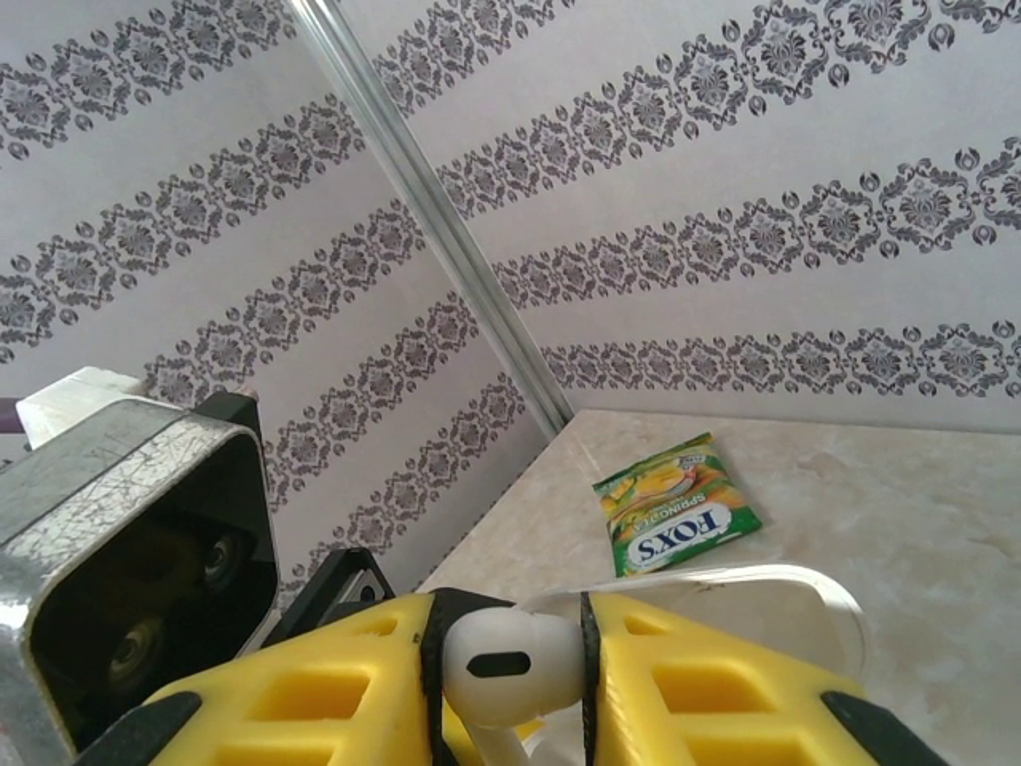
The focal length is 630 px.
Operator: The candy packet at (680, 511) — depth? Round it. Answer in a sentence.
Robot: It's about 58 cm away.
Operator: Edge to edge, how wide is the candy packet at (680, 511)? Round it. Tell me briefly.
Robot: Close to 13 cm.
